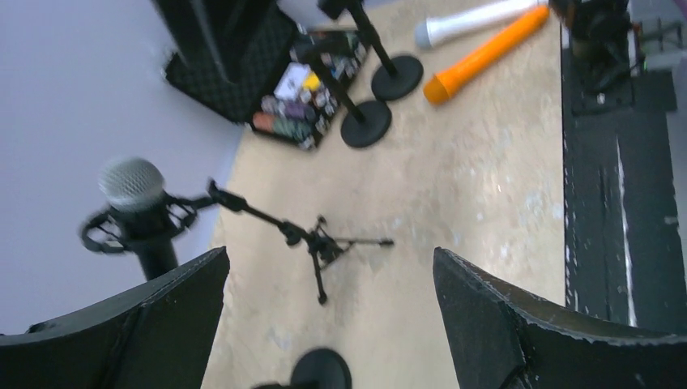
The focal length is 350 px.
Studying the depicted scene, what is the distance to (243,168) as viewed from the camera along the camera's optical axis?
0.840 metres

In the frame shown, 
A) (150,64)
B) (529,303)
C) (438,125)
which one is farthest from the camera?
(150,64)

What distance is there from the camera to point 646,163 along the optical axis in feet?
1.420

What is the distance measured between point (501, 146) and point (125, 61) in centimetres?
73.8

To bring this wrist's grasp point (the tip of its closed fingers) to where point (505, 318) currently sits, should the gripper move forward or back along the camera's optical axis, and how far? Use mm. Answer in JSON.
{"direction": "back", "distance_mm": 66}

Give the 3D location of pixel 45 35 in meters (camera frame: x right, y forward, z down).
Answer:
(-0.526, 0.598, -0.281)

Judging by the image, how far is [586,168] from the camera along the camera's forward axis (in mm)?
467

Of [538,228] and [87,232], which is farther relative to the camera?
[538,228]

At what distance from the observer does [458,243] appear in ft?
1.706

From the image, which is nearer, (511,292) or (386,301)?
(511,292)

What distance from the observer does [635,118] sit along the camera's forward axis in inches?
17.99

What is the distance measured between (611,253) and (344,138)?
468mm

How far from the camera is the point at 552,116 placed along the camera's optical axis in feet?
1.711

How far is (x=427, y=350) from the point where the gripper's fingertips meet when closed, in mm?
406

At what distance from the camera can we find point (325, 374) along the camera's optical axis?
1.746 ft

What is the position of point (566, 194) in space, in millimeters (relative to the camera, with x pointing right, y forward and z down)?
(296, 470, -4)

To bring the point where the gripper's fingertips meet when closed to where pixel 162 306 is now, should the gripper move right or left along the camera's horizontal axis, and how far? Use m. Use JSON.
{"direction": "left", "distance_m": 0.042}

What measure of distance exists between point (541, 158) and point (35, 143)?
81.9 centimetres

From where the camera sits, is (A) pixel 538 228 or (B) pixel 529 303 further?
(A) pixel 538 228

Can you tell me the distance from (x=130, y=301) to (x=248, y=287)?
2.110 feet

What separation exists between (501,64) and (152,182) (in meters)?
0.567

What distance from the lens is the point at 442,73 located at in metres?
0.593

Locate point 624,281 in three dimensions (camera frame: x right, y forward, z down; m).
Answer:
(0.322, 0.402, 0.098)

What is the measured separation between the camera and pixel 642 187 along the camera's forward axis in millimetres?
425

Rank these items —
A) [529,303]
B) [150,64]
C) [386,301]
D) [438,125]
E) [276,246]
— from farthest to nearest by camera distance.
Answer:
1. [150,64]
2. [276,246]
3. [438,125]
4. [386,301]
5. [529,303]

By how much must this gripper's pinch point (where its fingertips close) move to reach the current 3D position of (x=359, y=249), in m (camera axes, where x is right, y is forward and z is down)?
(0.026, 0.453, 0.065)

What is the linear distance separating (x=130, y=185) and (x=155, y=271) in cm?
10.0
